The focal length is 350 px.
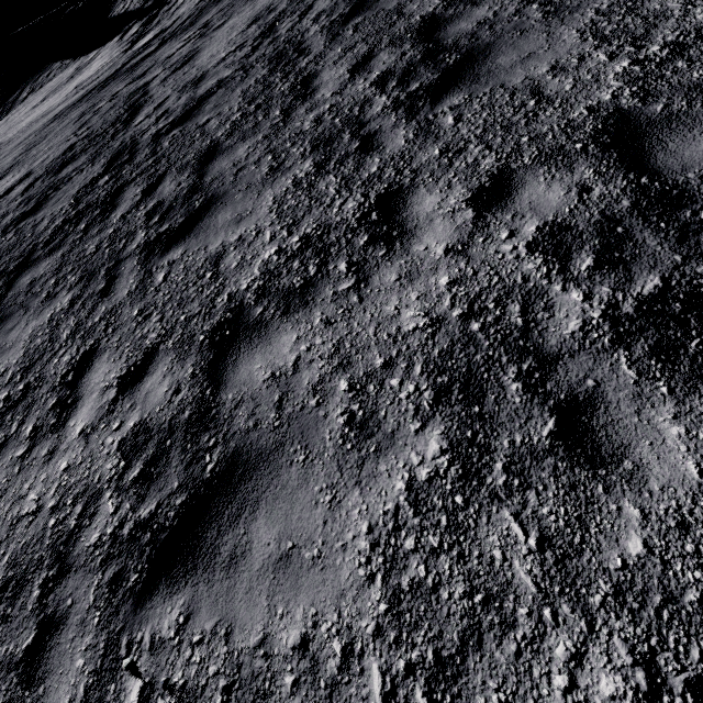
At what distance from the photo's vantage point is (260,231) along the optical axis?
173 inches

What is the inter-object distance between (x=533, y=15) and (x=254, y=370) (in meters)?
5.82

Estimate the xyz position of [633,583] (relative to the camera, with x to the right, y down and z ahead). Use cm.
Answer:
(135, 112, 169)

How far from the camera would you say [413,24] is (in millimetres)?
5777

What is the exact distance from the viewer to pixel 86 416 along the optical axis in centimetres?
378

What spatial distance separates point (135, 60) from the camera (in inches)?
544

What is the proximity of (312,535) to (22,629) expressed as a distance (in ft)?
8.41

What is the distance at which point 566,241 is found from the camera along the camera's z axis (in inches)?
109

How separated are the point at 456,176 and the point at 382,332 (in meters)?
1.95

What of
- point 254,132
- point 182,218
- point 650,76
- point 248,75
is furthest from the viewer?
point 248,75

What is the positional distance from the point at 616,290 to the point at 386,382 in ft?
5.67

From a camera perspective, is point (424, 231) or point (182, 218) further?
point (182, 218)

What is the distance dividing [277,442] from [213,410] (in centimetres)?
80

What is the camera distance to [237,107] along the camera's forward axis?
6703mm

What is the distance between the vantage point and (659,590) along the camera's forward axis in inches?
64.9

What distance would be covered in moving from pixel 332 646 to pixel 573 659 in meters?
1.22

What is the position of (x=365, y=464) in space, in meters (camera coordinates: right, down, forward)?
(0.10, 0.79, 2.45)

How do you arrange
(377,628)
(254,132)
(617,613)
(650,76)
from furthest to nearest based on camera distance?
(254,132) > (650,76) > (377,628) > (617,613)

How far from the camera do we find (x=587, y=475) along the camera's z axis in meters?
1.97

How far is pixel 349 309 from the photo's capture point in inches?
127

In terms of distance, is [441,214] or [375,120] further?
[375,120]

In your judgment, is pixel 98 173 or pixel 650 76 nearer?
pixel 650 76

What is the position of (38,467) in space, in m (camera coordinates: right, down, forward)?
(-3.28, 1.22, 3.69)
